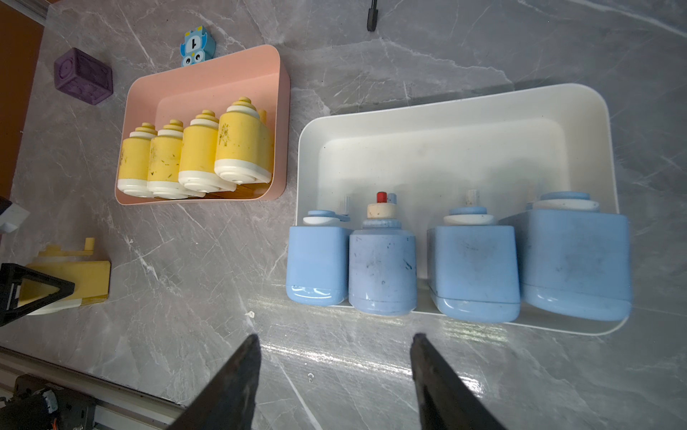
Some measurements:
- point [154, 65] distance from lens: 43 cm
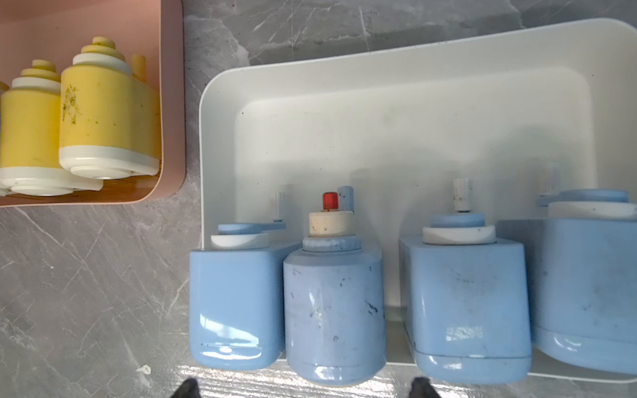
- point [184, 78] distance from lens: 29 cm
